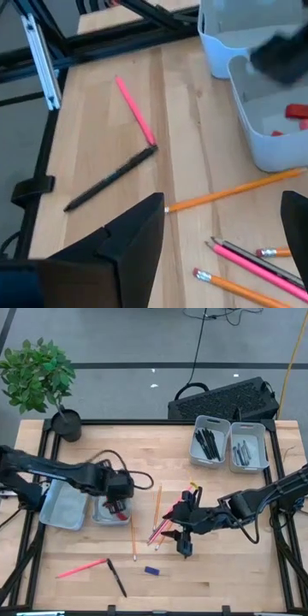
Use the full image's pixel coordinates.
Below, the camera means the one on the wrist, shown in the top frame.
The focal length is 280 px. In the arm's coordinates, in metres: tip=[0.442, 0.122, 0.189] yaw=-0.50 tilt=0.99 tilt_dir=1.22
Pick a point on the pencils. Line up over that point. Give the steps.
Pencils: pixel (250, 267)
Where the gripper would land: (249, 289)
Gap right in the picture ≈ 0.003 m
Gap up in the picture ≈ 0.020 m
Picture right, in the arm's axes = (cos(yaw), sin(yaw)) = (cos(-0.50), sin(-0.50)) = (0.878, -0.479)
Picture up, in the arm's axes = (-sin(yaw), cos(yaw)) = (0.479, 0.878)
Move = gap right * picture right + gap up * picture up = 0.003 * (0.878, -0.479) + 0.020 * (0.479, 0.878) = (0.012, 0.016) m
New position = tip + move = (0.442, 0.122) + (0.012, 0.016) = (0.454, 0.138) m
Distance to move = sqrt(0.012^2 + 0.016^2) = 0.02000 m
Already lined up (within 0.02 m)? 0.02000 >= 0.02, so no
